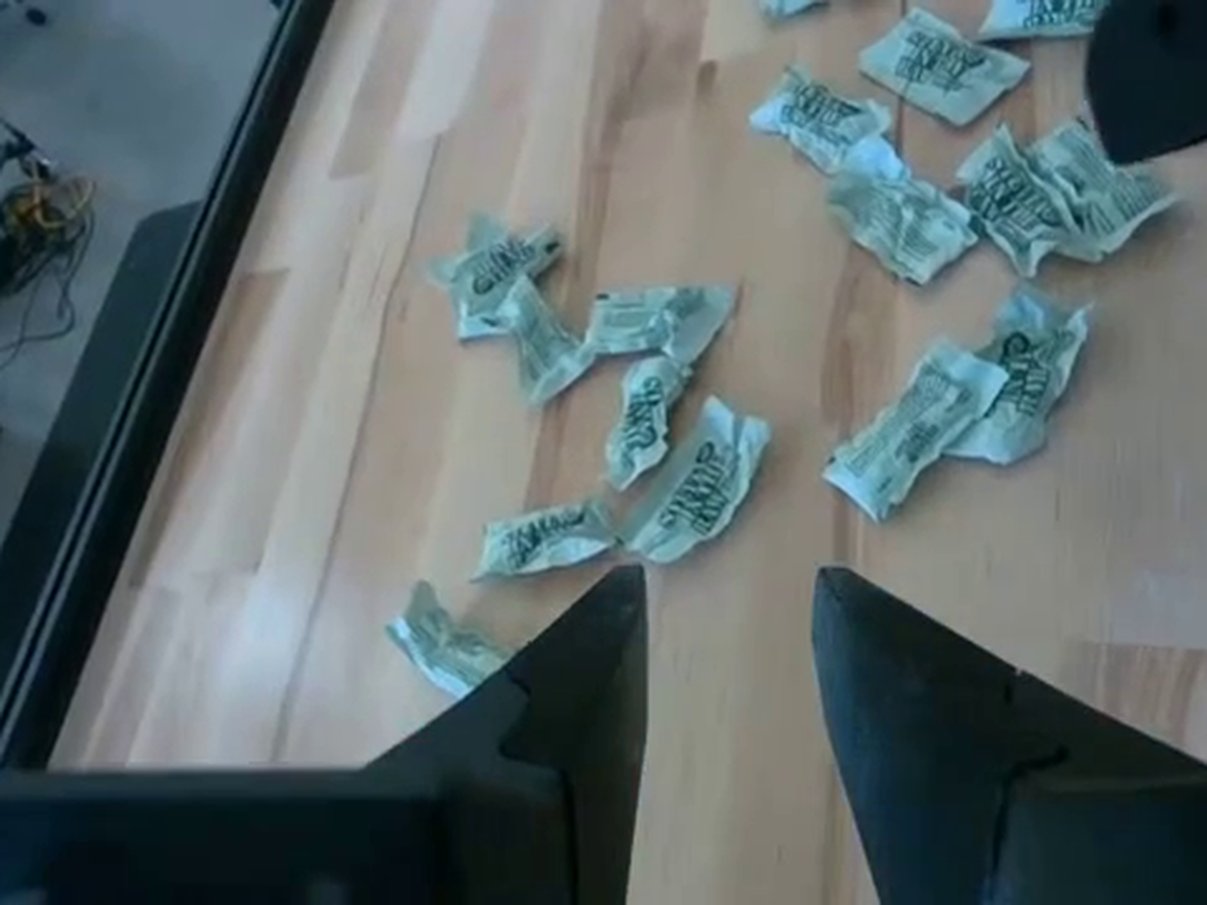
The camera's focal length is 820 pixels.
- If the wrist camera rolled 180 degrees about its lens axis, on which side of the green-white paper packet near (687, 506) would the pale green packet near (1039, 330) appear, left or right?
= left
- If a horizontal line sweeps up the photo from its bottom edge, which would it touch first, the pale green packet near (1039, 330) or the green-white paper packet near (687, 506)?
= the green-white paper packet
- If this photo were flipped upside down, would the green-white paper packet near (687, 506) appear above the pale green packet near (1039, 330)?
= yes
- Imagine arms parked at each side of the frame. Which arm, right or left, would need to stretch less to reach the pale green packet near (1039, 330)?
= right
